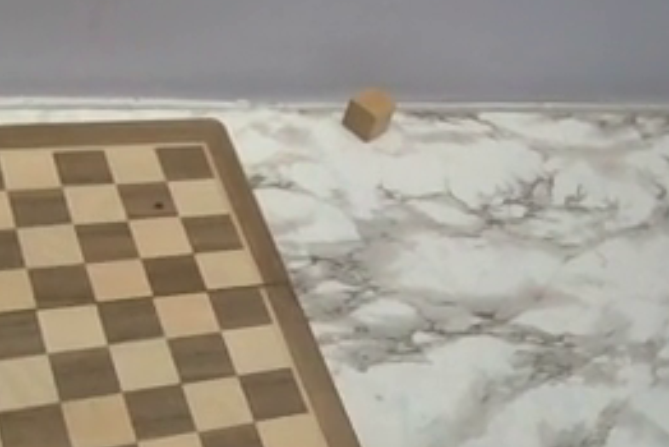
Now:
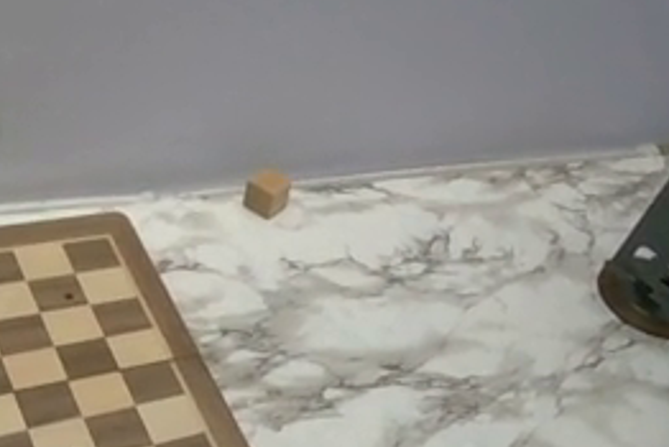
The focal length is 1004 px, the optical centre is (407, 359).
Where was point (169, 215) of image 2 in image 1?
[265, 127]
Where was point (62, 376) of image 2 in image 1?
[147, 292]
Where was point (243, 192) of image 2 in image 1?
[344, 110]
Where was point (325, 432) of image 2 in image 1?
[412, 379]
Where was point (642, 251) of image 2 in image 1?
out of view
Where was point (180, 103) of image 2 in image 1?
[289, 8]
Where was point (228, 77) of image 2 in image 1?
out of view
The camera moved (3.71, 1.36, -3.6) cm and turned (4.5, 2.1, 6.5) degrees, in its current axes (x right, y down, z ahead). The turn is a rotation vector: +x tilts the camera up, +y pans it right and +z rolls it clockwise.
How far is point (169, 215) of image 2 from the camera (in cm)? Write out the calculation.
Match in image 1: (265, 127)
Lens distortion: small
Without the rotation = (265, 127) rotated by (-4.5, -2.1, -6.5) degrees = (209, 227)
Shift in x = 209 - 169 = 40 px
Pixels from centre = 209 - 407 = -198 px
Depth = (focal length · move right - pixels from centre · move ahead) / shift = (1004 · 3.71 - (-198) · (-3.6)) / 40 = (3724.84 - 712.8) / 40 = 3012.04 / 40 = 75.3 cm
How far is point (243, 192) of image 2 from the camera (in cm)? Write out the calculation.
Match in image 1: (344, 110)
Lens distortion: small
Without the rotation = (344, 110) rotated by (-4.5, -2.1, -6.5) degrees = (285, 202)
Shift in x = 285 - 243 = 42 px
Pixels from centre = 285 - 407 = -122 px
Depth = (focal length · move right - pixels from centre · move ahead) / shift = (1004 · 3.71 - (-122) · (-3.6)) / 42 = (3724.84 - 439.2) / 42 = 3285.64 / 42 = 78.2 cm
